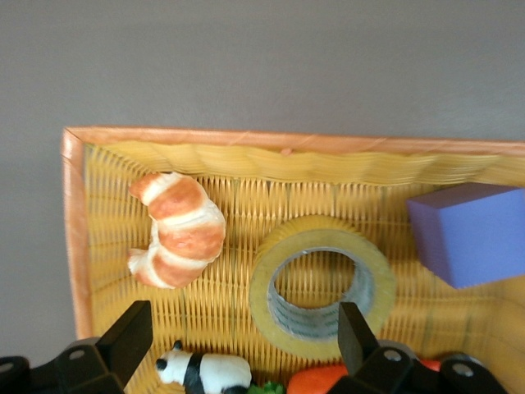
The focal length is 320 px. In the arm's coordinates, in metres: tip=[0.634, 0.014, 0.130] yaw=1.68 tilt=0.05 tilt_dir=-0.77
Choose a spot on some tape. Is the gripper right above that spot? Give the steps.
Tape: at (301, 332)
Going straight down, the gripper lands at: (256, 267)
Error right in the picture: about 0.036 m
Error up in the picture: about -0.060 m
Picture right, in the arm's axes = (cos(yaw), sin(yaw)) = (cos(1.68), sin(1.68)) = (-0.109, 0.994)
Picture up, in the arm's axes = (-sin(yaw), cos(yaw)) = (-0.994, -0.109)
Move = error right * picture right + error up * picture up = 0.036 * (-0.109, 0.994) + (-0.060) * (-0.994, -0.109) = (0.056, 0.042) m
New position = tip + move = (0.634, 0.014) + (0.056, 0.042) = (0.690, 0.056) m
Distance to move = sqrt(0.056^2 + 0.042^2) = 0.070 m
Lined up (within 0.02 m)? 0.070 >= 0.02, so no
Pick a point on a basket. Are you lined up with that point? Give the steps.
Basket: at (267, 180)
Going straight down, the gripper lands at: (256, 267)
Error right in the picture: about 0.007 m
Error up in the picture: about 0.065 m
Picture right, in the arm's axes = (cos(yaw), sin(yaw)) = (cos(1.68), sin(1.68)) = (-0.109, 0.994)
Picture up, in the arm's axes = (-sin(yaw), cos(yaw)) = (-0.994, -0.109)
Move = error right * picture right + error up * picture up = 0.007 * (-0.109, 0.994) + 0.065 * (-0.994, -0.109) = (-0.065, 0.000) m
New position = tip + move = (0.634, 0.014) + (-0.065, 0.000) = (0.569, 0.014) m
Distance to move = sqrt((-0.065)^2 + 0.000^2) = 0.065 m
Lined up (within 0.02 m)? 0.065 >= 0.02, so no
